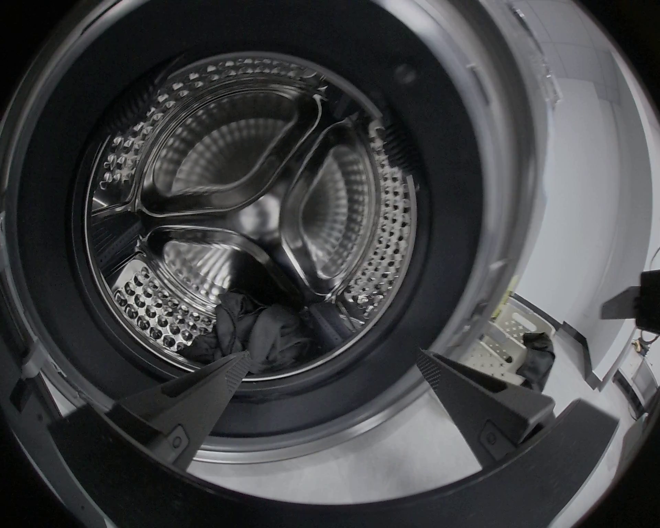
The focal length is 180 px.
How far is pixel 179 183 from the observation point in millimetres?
251

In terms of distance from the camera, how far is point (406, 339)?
0.525 feet

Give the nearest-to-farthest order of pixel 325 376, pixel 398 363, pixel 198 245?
pixel 398 363 → pixel 325 376 → pixel 198 245

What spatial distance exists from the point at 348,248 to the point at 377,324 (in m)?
0.257

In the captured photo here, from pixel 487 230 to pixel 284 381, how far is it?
0.863ft

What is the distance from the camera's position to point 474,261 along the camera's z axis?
11.2cm

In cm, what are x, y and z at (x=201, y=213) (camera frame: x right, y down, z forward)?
(-23.3, -9.0, 27.5)

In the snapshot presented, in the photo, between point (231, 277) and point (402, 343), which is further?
point (231, 277)

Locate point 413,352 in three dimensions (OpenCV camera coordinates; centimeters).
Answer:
(7.9, 8.6, 15.0)

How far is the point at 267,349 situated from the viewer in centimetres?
21.1

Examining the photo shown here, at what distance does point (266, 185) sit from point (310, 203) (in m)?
0.097

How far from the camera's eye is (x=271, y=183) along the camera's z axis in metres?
0.295

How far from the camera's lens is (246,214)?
30.6 cm

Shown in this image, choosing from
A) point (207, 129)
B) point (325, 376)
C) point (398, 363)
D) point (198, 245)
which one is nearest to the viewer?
point (398, 363)

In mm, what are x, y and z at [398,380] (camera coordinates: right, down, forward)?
(66, 114, 147)

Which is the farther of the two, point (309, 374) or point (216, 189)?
point (216, 189)

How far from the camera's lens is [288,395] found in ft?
0.587

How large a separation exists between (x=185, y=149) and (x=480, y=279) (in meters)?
0.469

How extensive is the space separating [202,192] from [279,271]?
0.714 ft

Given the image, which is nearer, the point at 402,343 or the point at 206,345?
the point at 402,343

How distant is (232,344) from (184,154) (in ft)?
1.113

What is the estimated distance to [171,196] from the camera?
0.248 metres

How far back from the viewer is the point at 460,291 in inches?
4.75
